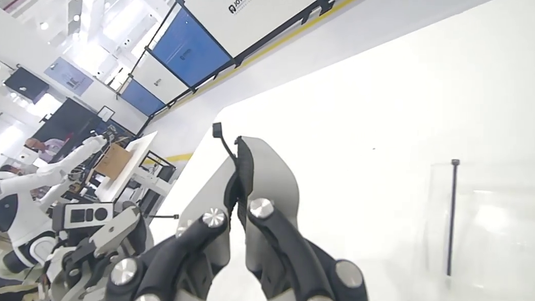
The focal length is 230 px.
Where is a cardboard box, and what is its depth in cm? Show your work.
Pixel: (112, 162)
Opposite edges: (104, 175), (122, 148)
Size in the image = sqrt((122 - 104)^2 + (175 - 148)^2) = 32 px
Real size ≈ 22.0 cm
Distance = focal length * real size / size in the image = 230 * 22.0 / 32 = 158.1 cm
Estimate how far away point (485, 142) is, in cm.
21.5
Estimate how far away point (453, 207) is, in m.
0.201
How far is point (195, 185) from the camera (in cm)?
59.8
